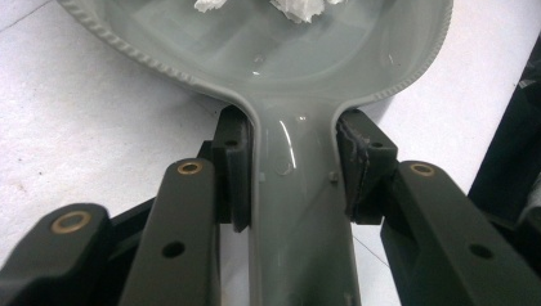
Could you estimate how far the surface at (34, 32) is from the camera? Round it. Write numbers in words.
ten centimetres
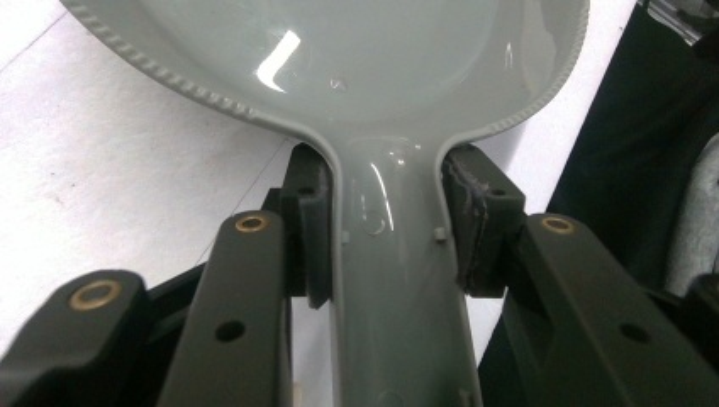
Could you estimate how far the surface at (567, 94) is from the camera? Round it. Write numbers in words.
seventeen centimetres
